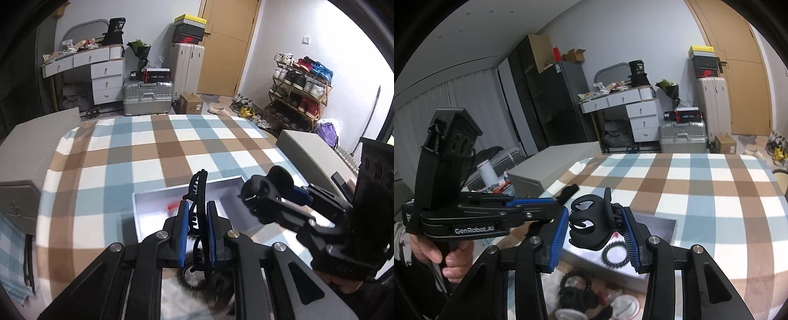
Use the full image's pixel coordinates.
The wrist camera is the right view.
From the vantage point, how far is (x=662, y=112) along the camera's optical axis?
168.3 cm

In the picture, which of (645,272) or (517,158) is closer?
(645,272)

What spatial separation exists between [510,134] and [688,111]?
130.09 inches

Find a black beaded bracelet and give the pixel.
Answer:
[576, 281]

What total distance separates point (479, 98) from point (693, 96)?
385.5cm

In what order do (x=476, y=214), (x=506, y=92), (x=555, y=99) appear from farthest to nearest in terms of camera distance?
(x=506, y=92) > (x=555, y=99) > (x=476, y=214)

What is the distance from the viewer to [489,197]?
15.3cm

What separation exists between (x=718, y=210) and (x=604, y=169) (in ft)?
1.28

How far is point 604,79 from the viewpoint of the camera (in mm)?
1874

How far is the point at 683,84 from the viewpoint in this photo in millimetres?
1438

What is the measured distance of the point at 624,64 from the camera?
163.2 cm

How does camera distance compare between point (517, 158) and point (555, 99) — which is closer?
point (517, 158)

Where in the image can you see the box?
[672,226]

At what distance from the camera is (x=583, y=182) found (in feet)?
1.59

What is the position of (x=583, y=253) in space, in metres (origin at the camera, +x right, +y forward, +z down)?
(-0.022, 0.241, 0.145)

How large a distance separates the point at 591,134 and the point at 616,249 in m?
2.04

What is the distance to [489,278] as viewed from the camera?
43 millimetres

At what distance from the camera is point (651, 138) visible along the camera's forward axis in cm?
163.3

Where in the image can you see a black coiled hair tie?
(614,254)

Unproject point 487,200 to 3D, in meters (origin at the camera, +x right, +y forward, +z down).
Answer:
(-0.129, 0.145, 0.036)
